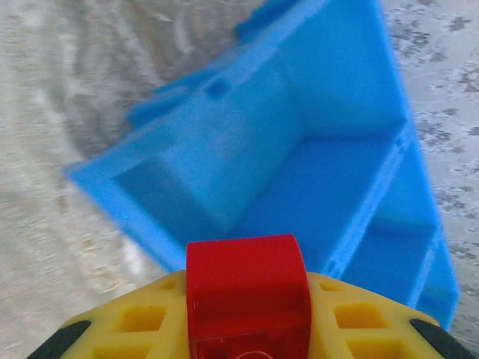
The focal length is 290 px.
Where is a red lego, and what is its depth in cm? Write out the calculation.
Location: (248, 302)
Edges: (186, 296), (309, 296)
Size in pixels = 309 - 186 = 123 px
Physical size: about 2.9 cm
Distance from the camera = focal length * physical size / size in pixels = 290 * 2.9 / 123 = 6.8 cm
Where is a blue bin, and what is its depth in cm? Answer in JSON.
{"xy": [288, 137], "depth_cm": 32.3}
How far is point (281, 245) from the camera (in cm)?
7.3
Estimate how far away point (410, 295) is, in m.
0.300
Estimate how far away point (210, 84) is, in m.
0.131
